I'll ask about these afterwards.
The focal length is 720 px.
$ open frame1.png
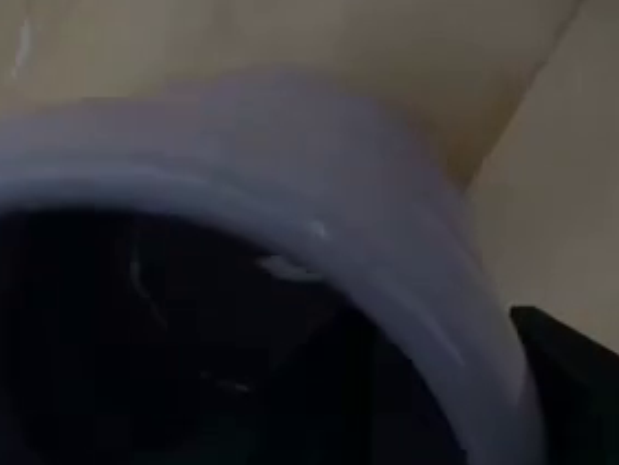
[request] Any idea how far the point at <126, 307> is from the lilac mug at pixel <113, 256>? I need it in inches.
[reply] 0.4 inches
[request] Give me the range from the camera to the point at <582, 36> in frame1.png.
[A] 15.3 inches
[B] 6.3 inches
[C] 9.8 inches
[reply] [B] 6.3 inches
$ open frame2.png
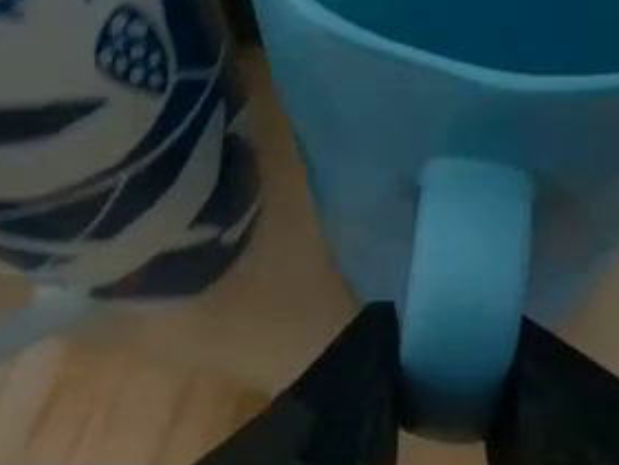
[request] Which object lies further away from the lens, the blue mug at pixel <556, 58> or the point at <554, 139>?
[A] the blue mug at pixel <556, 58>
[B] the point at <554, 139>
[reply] [A] the blue mug at pixel <556, 58>
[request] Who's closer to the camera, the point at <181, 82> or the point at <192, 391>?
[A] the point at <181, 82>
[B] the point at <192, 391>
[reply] [A] the point at <181, 82>
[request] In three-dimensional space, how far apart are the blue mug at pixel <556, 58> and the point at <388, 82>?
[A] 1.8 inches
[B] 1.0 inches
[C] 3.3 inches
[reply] [C] 3.3 inches
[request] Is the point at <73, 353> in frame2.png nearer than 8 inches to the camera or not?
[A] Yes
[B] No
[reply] [B] No
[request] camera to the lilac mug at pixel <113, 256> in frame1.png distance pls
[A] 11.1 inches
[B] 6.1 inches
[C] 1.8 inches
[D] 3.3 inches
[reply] [B] 6.1 inches
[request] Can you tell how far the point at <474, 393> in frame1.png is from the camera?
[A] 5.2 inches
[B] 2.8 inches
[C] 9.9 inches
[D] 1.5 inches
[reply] [B] 2.8 inches
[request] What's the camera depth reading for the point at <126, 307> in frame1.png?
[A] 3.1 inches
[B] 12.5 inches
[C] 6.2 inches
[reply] [C] 6.2 inches
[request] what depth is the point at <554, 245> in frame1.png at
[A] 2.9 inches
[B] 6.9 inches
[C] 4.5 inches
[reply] [B] 6.9 inches
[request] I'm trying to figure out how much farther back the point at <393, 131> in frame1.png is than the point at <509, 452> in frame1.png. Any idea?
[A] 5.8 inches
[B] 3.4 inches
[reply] [B] 3.4 inches
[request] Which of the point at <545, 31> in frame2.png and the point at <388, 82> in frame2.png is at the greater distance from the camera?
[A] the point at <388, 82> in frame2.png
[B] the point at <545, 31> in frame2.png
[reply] [B] the point at <545, 31> in frame2.png
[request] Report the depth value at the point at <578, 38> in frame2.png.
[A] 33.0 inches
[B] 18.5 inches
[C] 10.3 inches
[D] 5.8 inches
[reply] [D] 5.8 inches
